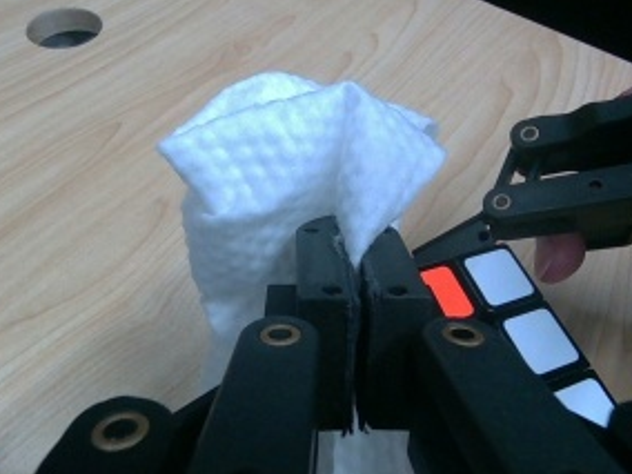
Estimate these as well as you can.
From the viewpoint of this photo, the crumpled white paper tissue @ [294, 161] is 0.10 m away.
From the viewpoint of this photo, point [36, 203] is 0.24 m away.
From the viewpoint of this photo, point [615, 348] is 0.22 m away.
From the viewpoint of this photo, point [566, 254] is 0.15 m away.
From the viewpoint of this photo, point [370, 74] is 0.33 m away.
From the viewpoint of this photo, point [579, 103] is 0.33 m away.
